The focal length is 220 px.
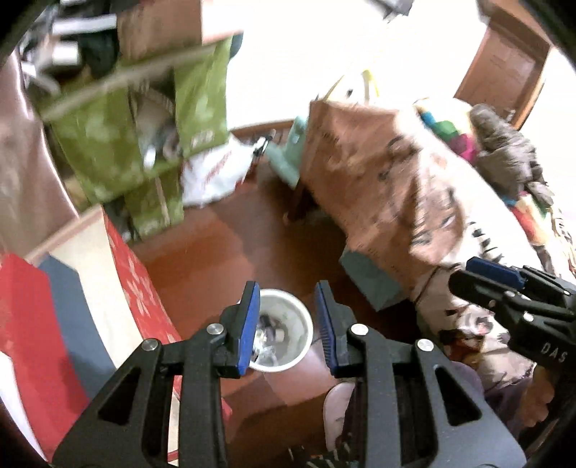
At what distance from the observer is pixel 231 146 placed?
73.3cm

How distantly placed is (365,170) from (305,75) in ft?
2.83

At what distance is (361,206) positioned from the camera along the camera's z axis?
453mm

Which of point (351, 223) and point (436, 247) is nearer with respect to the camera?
point (436, 247)

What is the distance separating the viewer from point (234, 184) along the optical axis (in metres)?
0.85

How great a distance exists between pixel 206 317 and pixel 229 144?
22.83 inches

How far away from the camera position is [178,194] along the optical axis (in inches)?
25.88

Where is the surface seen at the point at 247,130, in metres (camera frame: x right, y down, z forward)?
(-0.211, -0.528, 1.052)

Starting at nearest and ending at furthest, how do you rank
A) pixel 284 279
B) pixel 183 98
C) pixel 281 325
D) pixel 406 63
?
pixel 183 98 < pixel 281 325 < pixel 284 279 < pixel 406 63

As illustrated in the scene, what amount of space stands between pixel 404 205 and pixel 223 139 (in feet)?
1.44

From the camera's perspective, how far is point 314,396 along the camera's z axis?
1.671 ft

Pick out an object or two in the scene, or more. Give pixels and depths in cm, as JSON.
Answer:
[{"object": "slipper", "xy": [337, 410], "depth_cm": 45.5}, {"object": "small white trash bin", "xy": [284, 329], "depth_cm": 57.3}, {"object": "patterned cover", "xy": [413, 187], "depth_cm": 35.7}]

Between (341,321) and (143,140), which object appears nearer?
(341,321)

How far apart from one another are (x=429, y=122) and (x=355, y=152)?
0.57 metres

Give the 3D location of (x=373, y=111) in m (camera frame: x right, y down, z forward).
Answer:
(0.189, -0.268, 0.413)

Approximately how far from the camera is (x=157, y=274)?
0.62m

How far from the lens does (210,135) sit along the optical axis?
1.511ft

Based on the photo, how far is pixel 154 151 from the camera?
0.41 m
